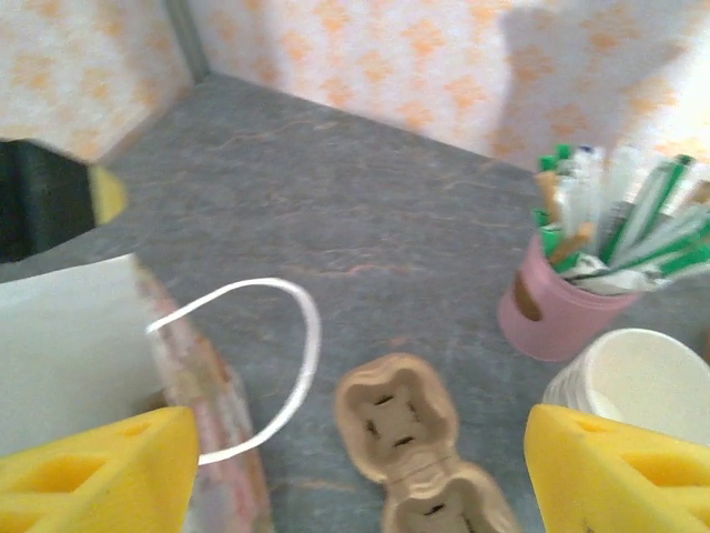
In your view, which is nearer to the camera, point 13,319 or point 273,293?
point 13,319

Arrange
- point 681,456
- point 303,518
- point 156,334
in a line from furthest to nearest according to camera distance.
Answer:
point 303,518 > point 156,334 > point 681,456

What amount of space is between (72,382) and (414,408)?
1.016ft

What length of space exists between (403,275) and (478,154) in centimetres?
25.6

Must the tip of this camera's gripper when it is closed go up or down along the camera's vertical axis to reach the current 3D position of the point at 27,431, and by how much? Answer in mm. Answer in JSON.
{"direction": "down", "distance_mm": 88}

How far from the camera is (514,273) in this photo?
1.858 feet

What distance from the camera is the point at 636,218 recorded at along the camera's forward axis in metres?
0.39

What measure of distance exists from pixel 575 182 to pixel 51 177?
1.218 ft

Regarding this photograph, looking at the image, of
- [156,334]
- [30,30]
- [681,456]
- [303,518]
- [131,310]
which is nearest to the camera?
[681,456]

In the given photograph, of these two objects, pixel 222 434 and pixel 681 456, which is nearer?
pixel 681 456

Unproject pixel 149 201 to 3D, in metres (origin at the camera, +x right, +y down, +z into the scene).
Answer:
(-0.317, -0.092, 0.650)

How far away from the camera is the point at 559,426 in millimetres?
79

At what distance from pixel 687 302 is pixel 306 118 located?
2.022 ft

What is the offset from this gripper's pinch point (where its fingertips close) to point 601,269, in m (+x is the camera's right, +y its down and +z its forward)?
(0.176, -0.031, 0.221)

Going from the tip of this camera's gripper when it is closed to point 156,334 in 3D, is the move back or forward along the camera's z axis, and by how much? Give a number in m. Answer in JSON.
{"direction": "forward", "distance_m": 0.149}

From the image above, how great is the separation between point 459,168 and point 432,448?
1.413 feet

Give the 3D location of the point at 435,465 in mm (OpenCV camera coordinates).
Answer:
(66, 176, 375)

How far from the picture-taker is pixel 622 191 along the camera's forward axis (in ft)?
1.26

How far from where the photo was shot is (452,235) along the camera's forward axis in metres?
0.60

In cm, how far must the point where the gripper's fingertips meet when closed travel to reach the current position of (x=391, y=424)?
36.5

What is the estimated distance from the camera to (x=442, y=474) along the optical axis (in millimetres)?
374

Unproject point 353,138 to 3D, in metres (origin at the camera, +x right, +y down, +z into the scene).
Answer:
(-0.010, -0.204, 0.712)

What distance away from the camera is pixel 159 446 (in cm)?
7.7

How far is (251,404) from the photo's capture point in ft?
1.59

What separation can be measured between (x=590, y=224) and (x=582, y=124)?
1.047 feet

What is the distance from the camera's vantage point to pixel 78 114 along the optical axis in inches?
25.75

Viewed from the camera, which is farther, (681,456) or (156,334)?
(156,334)
